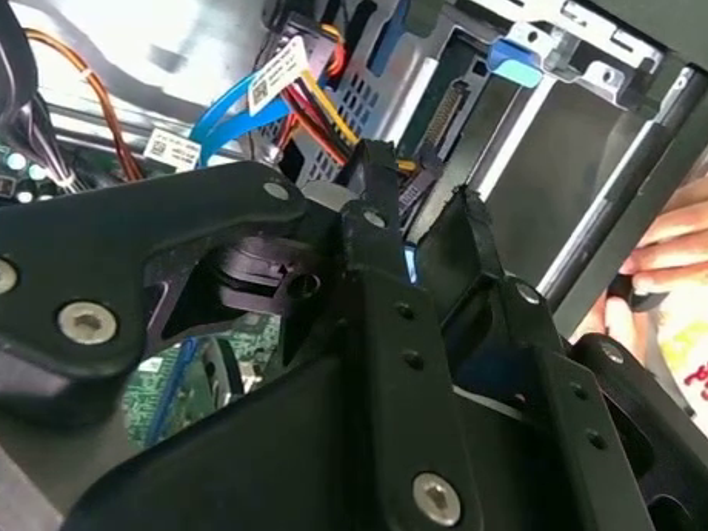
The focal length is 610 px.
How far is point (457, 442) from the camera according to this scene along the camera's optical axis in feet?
0.237

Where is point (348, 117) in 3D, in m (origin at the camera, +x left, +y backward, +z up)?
(0.002, -0.223, 0.055)

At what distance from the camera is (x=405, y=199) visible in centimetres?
20.4

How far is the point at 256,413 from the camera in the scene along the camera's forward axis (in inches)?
2.88

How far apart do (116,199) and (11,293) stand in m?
0.025

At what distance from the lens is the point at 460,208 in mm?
147

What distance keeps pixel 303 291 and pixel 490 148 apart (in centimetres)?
11.4

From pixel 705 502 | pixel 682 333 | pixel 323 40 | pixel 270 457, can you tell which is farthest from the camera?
pixel 682 333

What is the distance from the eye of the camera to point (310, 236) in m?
0.114

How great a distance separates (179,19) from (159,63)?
0.079 feet

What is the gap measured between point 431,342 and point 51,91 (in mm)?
262

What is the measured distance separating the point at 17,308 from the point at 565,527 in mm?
66

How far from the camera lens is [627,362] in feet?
0.382

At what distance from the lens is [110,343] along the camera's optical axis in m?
0.067

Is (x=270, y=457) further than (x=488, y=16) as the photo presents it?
No

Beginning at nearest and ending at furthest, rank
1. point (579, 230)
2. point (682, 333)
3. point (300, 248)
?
point (300, 248), point (579, 230), point (682, 333)

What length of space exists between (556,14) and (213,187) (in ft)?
0.374

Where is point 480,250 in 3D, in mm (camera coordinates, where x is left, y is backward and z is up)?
(-28, -132, 3)

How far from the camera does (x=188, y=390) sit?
367mm

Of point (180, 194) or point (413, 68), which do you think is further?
point (413, 68)

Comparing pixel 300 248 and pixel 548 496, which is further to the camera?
pixel 300 248

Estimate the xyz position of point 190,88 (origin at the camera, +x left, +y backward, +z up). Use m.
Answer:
(0.083, -0.309, 0.090)

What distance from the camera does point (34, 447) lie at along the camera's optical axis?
0.211 feet
